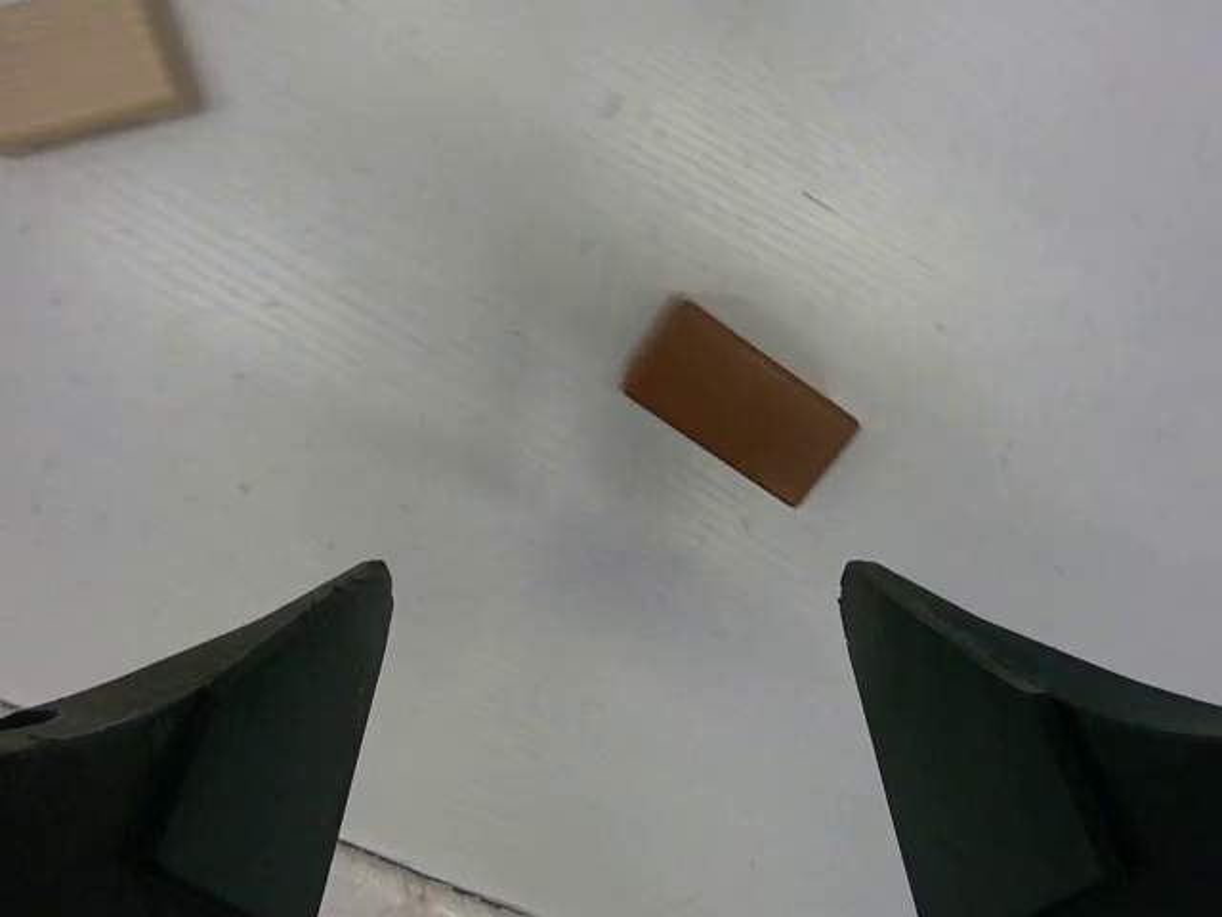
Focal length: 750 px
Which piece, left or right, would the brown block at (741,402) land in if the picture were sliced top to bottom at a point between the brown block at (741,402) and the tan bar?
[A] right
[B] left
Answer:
A
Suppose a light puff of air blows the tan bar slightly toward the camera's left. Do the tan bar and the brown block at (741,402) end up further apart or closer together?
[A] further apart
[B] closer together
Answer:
A
